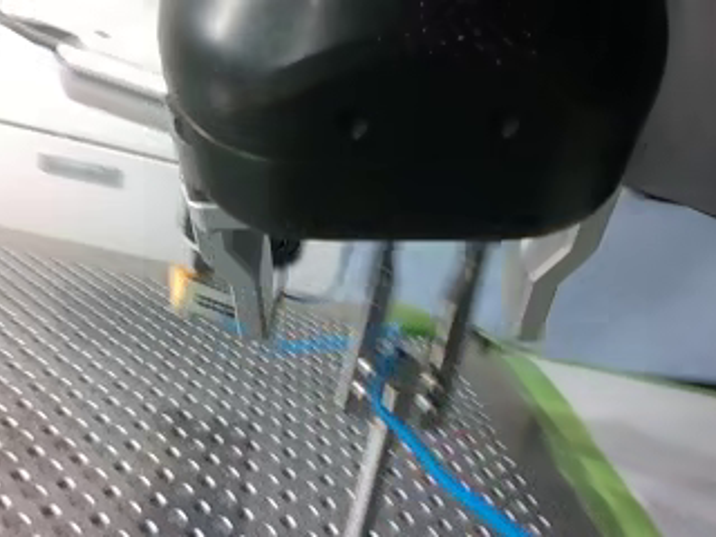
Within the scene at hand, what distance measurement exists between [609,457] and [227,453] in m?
0.276

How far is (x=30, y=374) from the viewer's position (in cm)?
38.0

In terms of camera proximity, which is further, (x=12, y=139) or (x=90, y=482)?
(x=12, y=139)

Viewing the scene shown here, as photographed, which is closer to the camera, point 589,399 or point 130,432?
point 130,432

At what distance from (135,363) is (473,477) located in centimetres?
21.9

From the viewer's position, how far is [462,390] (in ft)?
1.712

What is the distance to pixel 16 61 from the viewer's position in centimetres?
104.4

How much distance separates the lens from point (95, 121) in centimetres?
104.3

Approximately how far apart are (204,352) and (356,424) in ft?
0.398

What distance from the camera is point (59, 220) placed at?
1.065m

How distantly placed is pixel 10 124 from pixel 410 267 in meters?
0.654

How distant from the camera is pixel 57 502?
0.282 m

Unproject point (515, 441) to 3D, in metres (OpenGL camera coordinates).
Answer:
(0.106, -0.116, -0.456)

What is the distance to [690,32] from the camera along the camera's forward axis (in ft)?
3.431

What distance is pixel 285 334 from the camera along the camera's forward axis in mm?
540

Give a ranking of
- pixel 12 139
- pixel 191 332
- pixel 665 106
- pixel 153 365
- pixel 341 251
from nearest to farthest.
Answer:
pixel 153 365 < pixel 191 332 < pixel 341 251 < pixel 12 139 < pixel 665 106

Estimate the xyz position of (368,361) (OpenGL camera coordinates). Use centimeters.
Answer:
(0.3, -2.6, -19.2)

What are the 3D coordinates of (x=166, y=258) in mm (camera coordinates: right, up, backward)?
(-311, 16, -1097)

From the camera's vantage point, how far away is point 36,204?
3.462 ft

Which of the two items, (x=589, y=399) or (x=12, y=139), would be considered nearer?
(x=589, y=399)

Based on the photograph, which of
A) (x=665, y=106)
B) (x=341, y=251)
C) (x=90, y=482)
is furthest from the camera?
(x=665, y=106)

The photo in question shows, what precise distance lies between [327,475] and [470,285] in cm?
20.3

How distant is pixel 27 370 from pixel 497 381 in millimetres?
353
